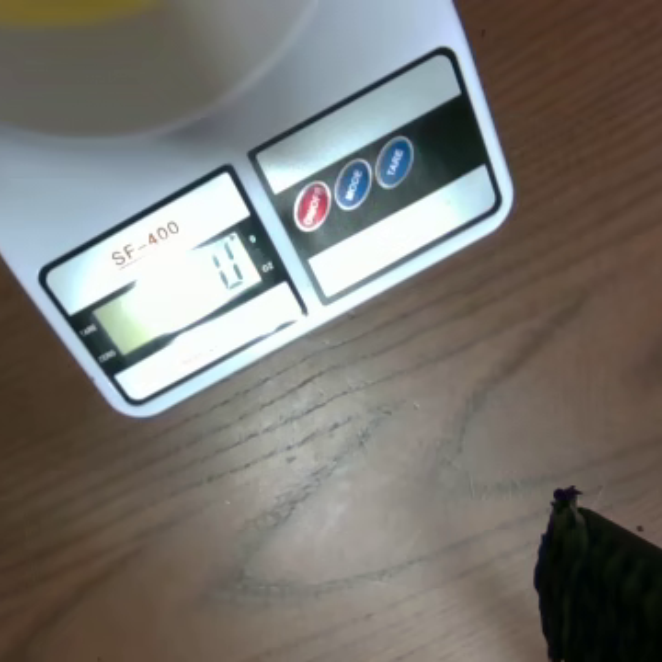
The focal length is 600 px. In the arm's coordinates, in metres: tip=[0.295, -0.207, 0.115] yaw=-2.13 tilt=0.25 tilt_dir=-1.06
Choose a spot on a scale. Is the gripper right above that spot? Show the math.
Scale: at (192, 239)
Going straight down, the gripper lands at: (220, 357)
Offset right in the picture ≈ -0.008 m
Offset up in the picture ≈ 0.040 m
Picture right, in the arm's axes = (cos(yaw), sin(yaw)) = (cos(-2.13), sin(-2.13)) = (-0.531, -0.848)
Picture up, in the arm's axes = (-sin(yaw), cos(yaw)) = (0.848, -0.531)
Move = offset right × picture right + offset up × picture up = -0.008 × (-0.531, -0.848) + 0.040 × (0.848, -0.531) = (0.038, -0.014) m
Target = tip + move = (0.295, -0.207) + (0.038, -0.014) = (0.333, -0.221) m
Distance to move = √(0.038² + (-0.014)²) = 0.040 m
Lined up (within 0.02 m)? 0.040 ≥ 0.02, so no
